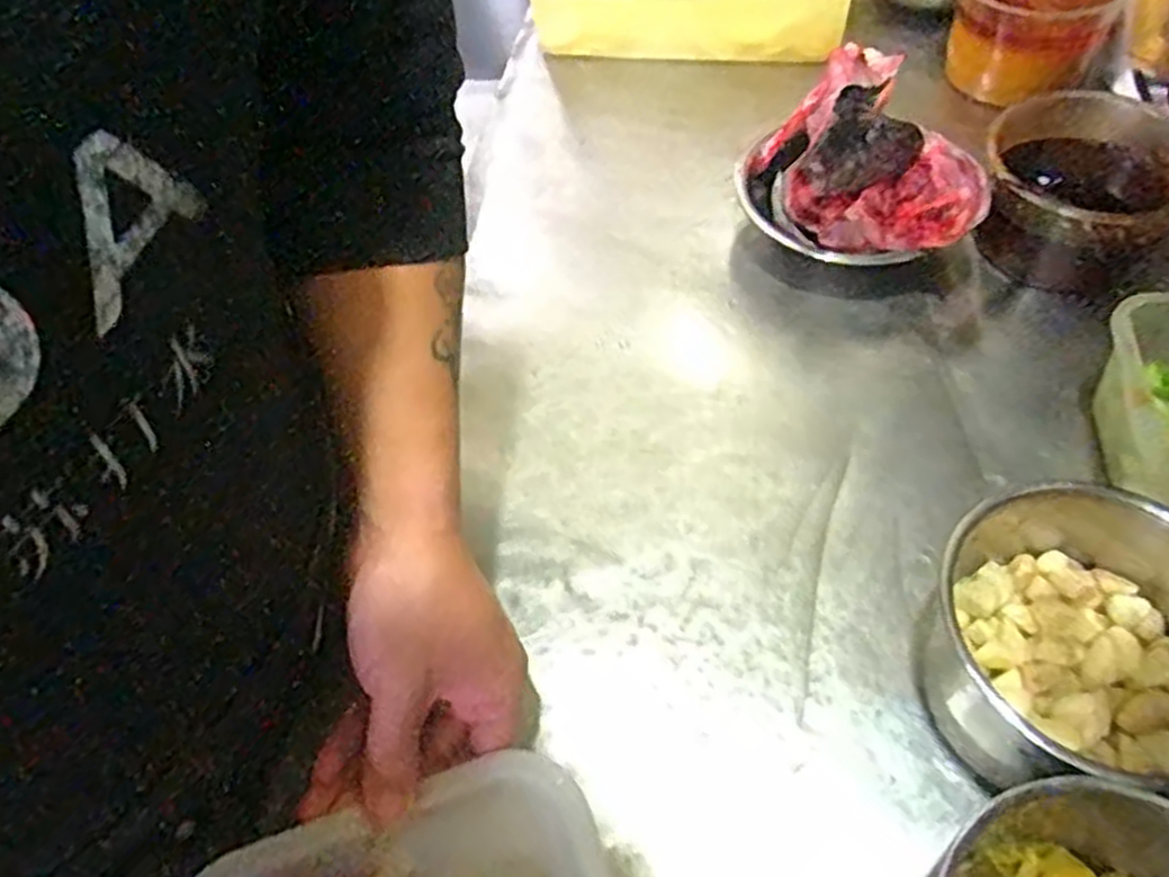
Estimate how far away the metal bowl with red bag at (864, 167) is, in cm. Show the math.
Edge pixels: (902, 56), (758, 227)
True size ≈ 16.2 cm
Size in pixels = √((902 − 758)² + (227 − 56)²) = 224 px
Focal length ≈ 850 px
Distance = focal length × true size / size in pixels = 850 × 16.2 / 224 = 61.5 cm
